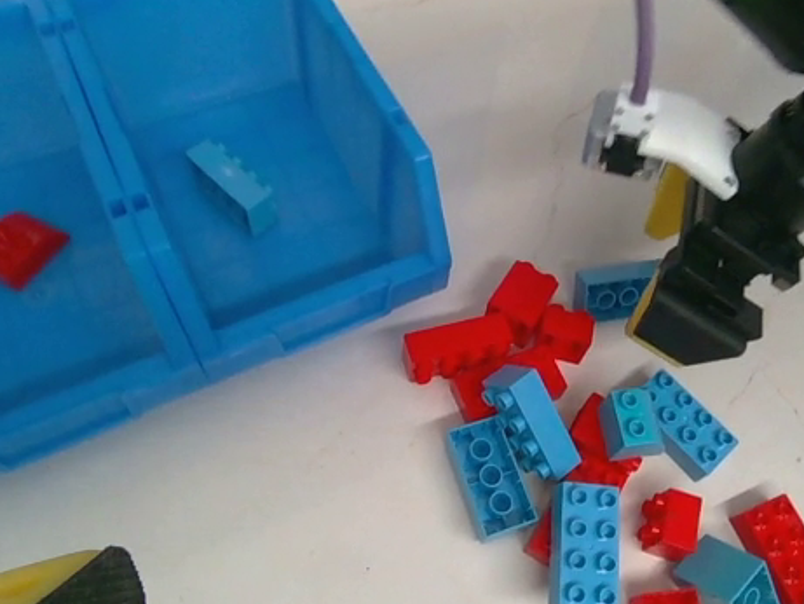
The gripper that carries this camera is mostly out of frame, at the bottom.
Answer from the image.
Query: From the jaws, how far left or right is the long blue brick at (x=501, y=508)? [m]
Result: Right 0.019 metres.
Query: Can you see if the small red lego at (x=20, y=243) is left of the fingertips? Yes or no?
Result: Yes.
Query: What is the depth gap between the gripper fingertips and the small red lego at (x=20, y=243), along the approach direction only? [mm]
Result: 328 millimetres.
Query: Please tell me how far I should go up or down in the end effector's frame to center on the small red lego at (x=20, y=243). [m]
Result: Down 0.062 metres.
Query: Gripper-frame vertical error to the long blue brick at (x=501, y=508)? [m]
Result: Down 0.188 metres.
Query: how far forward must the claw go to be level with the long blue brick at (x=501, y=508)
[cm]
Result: 23.7 centimetres.
